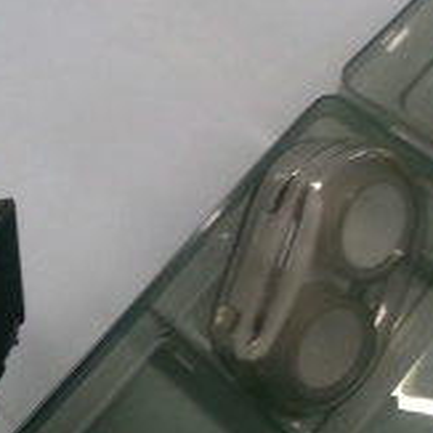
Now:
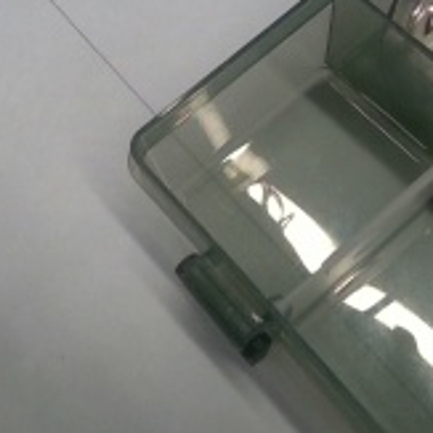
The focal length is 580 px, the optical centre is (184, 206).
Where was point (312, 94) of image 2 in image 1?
[157, 358]
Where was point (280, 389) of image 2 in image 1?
out of view
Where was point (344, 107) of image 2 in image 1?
[189, 372]
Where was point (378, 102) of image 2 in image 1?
[222, 371]
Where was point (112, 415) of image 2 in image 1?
out of view
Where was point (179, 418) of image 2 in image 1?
out of view
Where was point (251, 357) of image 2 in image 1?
out of view
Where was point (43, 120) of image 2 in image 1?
out of view
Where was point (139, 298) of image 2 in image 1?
out of view
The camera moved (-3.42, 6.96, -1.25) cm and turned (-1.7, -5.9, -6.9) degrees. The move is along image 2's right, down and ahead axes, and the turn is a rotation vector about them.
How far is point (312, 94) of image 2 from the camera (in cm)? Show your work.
In image 1: (157, 358)
Lens distortion: small
Corrected for the turn = (157, 358) rotated by (1.7, 5.9, 6.9) degrees = (200, 339)
Shift in y = 339 - 94 = 245 px
Pixels from centre = 339 - 206 = 133 px
Depth = (focal length * move down - pixels from centre * move ahead) / shift = (580 * 6.96 - 133 * (-1.25)) / 245 = (4036.8 - (-166.25)) / 245 = 4203.05 / 245 = 17.2 cm
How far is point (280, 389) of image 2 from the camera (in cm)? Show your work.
In image 1: out of view, so can't triangulate
Depth ~ 14.8 cm
